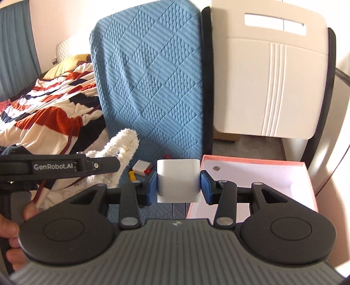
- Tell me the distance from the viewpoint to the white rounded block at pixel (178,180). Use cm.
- About 12.0 centimetres
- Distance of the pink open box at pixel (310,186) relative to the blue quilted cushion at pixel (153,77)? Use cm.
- About 51.1 centimetres
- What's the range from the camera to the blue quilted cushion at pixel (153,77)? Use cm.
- About 40.8 centimetres
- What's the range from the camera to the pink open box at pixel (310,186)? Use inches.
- About 11.7 inches
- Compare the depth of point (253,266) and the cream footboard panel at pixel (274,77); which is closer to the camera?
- Point (253,266)
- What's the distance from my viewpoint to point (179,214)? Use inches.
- About 16.8 inches
